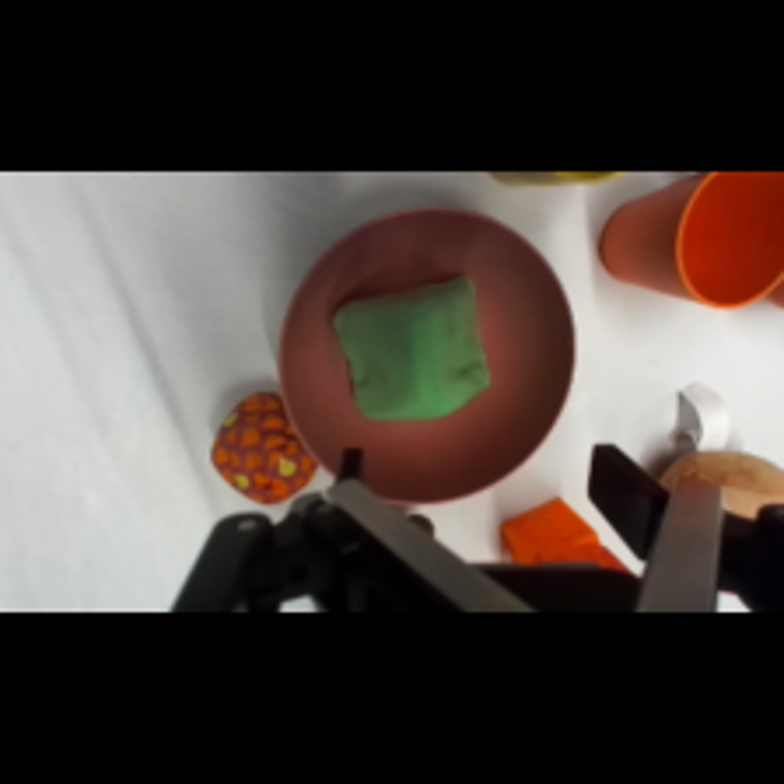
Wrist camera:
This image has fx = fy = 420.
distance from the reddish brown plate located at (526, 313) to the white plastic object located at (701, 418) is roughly 0.180 meters
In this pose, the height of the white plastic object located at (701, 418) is 0.027 meters.
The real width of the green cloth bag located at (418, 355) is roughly 0.084 meters.
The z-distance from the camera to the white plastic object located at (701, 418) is 0.329 meters.
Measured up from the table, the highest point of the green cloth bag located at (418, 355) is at 0.053 meters.
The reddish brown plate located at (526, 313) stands 0.058 meters high.
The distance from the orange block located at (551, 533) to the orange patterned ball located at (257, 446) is 0.230 meters.
